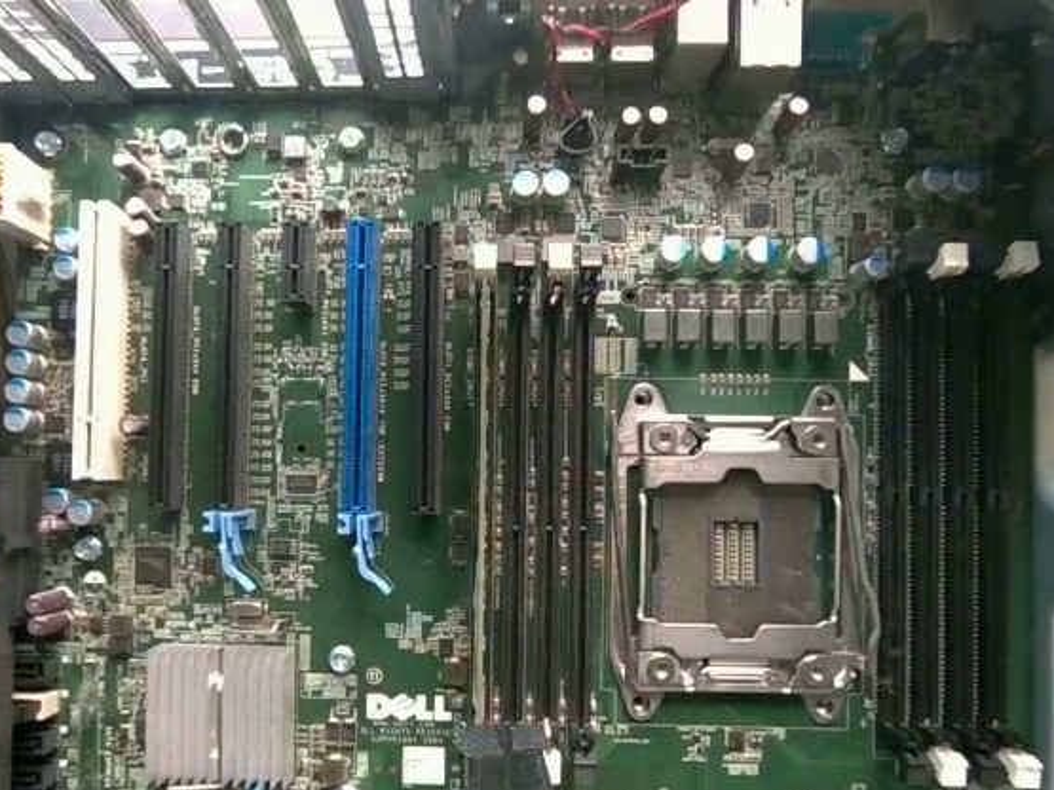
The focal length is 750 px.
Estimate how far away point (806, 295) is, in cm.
23.2
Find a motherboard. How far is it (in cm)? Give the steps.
Location: (574, 416)
Edge pixels: (50, 485), (1024, 478)
Size in the image = sqrt((1024 - 50)**2 + (485 - 478)**2) = 974 px
Actual size ~ 30.6 cm
Distance = focal length * actual size / size in the image = 750 * 30.6 / 974 = 23.6 cm
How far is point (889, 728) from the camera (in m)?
0.222
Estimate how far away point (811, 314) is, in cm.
22.7
